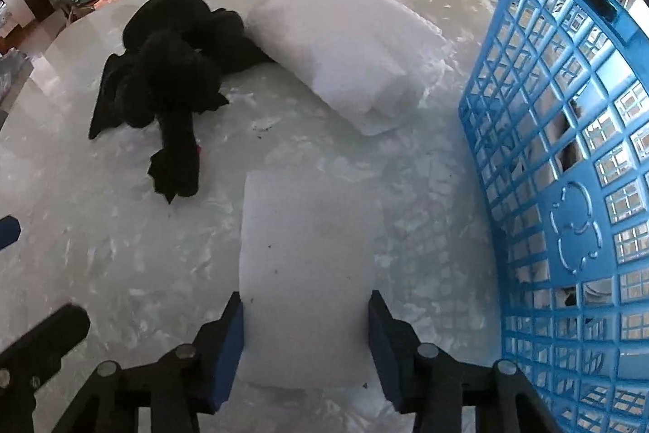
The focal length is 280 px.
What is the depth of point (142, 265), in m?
0.117
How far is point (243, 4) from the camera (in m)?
0.176
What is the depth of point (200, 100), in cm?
13.3
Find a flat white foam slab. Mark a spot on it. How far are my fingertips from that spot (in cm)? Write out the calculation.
Where the fingertips would meet: at (309, 303), depth ≈ 12.9 cm
Flat white foam slab: at (309, 235), depth ≈ 11.4 cm
Ahead = object depth - fingertip depth = 11.4 - 12.9 = -1.5 cm
Right of the fingertips ≈ 0.0 cm
Down from the fingertips ≈ -3.3 cm
Distance = √(ahead² + right² + down²) = √((-1.5)² + 0.0² + (-3.3)²) = 3.6 cm
